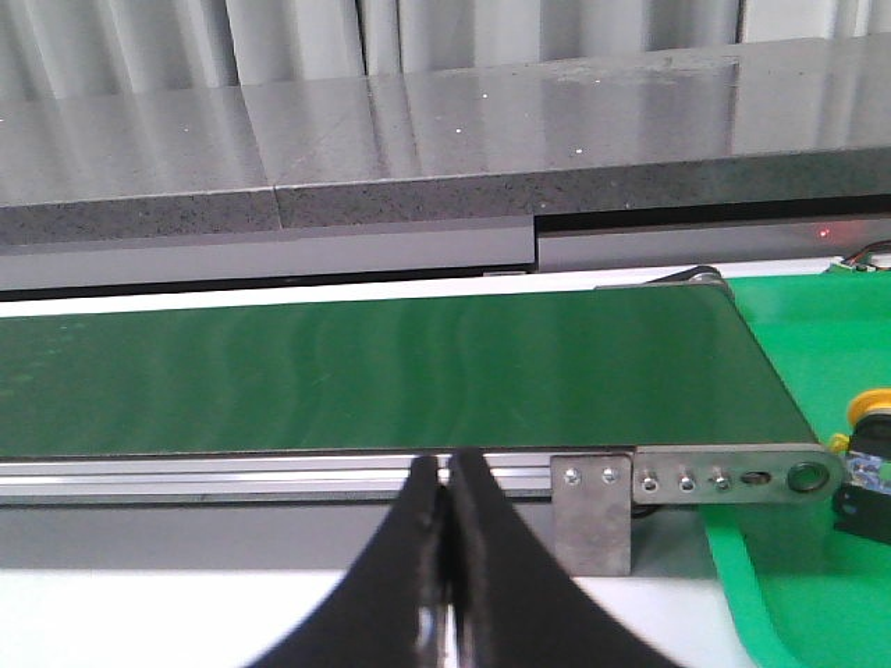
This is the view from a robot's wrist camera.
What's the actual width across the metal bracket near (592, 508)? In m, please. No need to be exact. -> About 0.03 m.
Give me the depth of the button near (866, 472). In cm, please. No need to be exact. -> About 32 cm.
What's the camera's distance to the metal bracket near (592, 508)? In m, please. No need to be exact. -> About 0.30 m.
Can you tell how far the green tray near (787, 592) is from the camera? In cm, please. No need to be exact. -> About 30 cm.
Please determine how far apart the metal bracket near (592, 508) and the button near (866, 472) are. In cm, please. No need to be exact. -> About 13 cm.
